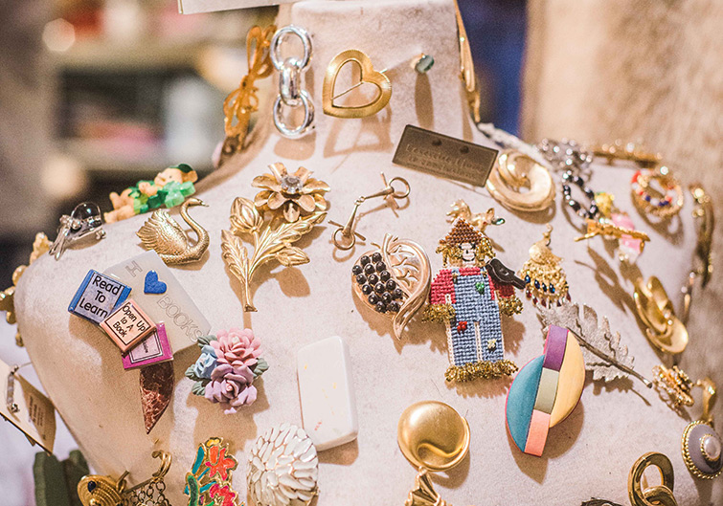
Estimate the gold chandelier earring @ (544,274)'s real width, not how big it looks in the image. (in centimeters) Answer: 2.2 centimeters
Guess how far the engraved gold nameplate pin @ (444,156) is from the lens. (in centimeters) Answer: 48.5 centimeters
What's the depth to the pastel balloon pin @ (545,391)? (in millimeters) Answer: 429 millimeters
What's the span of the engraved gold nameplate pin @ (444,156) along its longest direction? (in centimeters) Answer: 5.0 centimeters
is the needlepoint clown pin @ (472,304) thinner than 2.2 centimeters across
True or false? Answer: False
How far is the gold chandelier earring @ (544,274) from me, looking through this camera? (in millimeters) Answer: 468 millimeters
